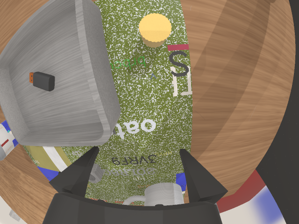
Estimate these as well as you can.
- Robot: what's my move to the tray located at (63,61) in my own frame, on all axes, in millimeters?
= 72 to the left, 99 up and 8 forward
